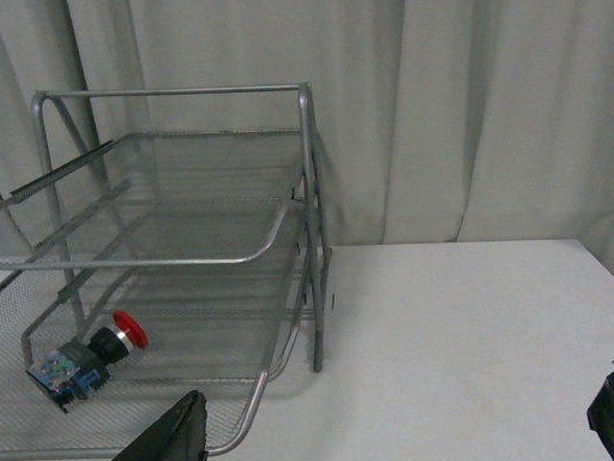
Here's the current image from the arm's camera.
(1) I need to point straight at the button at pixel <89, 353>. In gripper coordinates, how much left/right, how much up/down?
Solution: The gripper should go 7.6 in left and 5.7 in down.
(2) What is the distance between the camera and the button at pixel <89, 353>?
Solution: 13.6 in or so.
